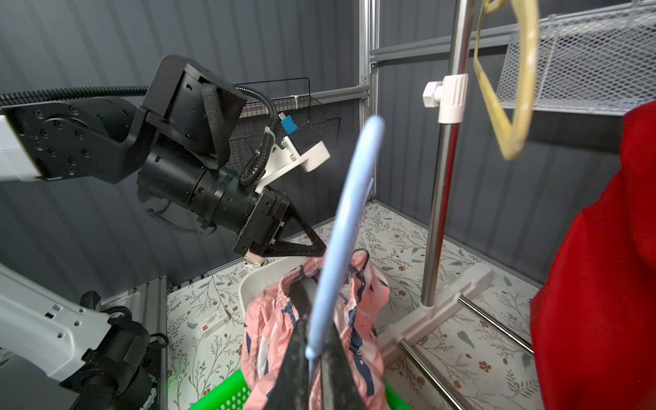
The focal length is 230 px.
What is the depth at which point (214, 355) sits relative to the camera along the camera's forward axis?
17.11 inches

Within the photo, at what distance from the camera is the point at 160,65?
0.599 ft

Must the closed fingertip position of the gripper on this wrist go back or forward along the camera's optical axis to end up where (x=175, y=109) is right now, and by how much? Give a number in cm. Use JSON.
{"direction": "forward", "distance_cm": 9.7}

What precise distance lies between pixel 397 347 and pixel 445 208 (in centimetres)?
23.1

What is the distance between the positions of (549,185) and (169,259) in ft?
2.967

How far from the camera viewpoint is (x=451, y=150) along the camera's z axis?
29.7 centimetres

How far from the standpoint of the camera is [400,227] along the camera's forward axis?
728 millimetres

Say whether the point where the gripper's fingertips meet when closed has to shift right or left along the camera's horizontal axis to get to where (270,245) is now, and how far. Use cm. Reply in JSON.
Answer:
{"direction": "left", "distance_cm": 5.1}

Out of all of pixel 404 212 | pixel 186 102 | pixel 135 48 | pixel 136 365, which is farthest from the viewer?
pixel 404 212

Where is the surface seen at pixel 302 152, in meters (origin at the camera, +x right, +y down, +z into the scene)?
(-0.016, -0.048, 0.242)

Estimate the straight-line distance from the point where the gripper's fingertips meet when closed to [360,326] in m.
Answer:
0.197

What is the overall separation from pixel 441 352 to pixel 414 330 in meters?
0.055

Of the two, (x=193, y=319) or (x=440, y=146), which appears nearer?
(x=440, y=146)

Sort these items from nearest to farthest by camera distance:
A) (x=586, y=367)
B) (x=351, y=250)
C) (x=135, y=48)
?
(x=351, y=250)
(x=586, y=367)
(x=135, y=48)

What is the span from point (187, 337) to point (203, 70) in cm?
48.9

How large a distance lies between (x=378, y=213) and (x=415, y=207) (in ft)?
0.399

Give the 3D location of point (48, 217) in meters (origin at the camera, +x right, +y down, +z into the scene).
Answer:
(-0.566, 0.032, 0.480)

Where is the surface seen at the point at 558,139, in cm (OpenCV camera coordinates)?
(44.9, -10.8, 42.7)

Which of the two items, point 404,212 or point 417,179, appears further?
point 404,212

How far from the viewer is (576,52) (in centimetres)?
32.0

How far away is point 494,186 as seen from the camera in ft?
1.784

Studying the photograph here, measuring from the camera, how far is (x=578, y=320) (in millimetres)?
290

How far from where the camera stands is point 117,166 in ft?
0.625

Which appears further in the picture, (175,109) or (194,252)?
(194,252)

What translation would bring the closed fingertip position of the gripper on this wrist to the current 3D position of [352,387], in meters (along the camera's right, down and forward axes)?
(0.009, -0.003, -0.032)

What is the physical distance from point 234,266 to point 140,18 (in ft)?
1.804

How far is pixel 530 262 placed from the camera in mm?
521
